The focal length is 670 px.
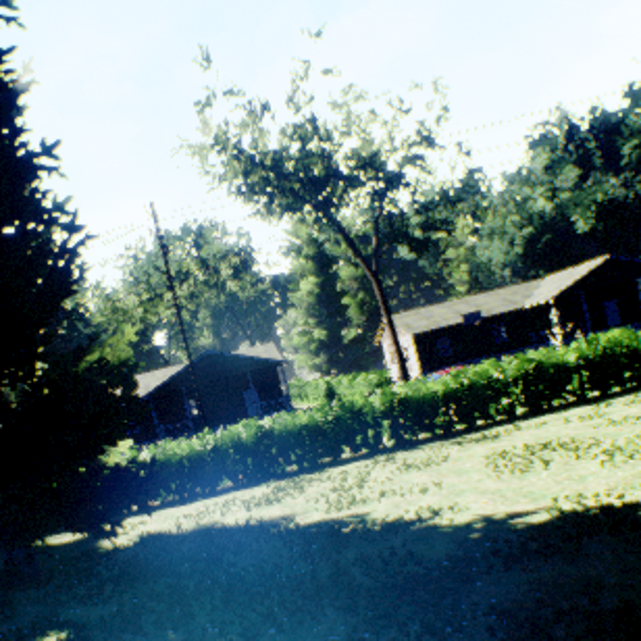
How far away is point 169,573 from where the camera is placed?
13167mm

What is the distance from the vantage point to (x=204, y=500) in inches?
860

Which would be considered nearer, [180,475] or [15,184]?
[15,184]

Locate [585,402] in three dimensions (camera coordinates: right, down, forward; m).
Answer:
(9.34, 3.18, 25.25)

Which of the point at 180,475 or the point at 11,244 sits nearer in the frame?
the point at 11,244

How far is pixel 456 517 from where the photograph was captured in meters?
13.1

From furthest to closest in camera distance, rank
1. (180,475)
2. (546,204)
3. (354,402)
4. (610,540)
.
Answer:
(546,204) → (354,402) → (180,475) → (610,540)

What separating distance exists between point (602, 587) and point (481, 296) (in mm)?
58591

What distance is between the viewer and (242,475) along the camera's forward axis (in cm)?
2373

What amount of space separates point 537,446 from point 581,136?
7156 centimetres

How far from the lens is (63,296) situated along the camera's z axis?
1722 centimetres

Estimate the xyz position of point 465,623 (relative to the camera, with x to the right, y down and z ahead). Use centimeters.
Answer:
(172, 370, 794)

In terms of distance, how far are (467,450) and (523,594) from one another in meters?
12.0

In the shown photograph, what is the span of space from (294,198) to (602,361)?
73.1ft

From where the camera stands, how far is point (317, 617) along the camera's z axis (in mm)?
9130

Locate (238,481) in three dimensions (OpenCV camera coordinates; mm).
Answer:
(-3079, 6034, 23752)

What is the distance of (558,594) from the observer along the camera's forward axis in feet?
27.6

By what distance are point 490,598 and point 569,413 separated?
16085mm

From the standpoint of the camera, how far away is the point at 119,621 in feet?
34.9

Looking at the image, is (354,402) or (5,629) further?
(354,402)

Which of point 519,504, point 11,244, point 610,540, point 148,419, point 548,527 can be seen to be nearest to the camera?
point 610,540

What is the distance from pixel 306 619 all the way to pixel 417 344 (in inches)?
2024

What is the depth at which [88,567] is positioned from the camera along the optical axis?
15154 mm
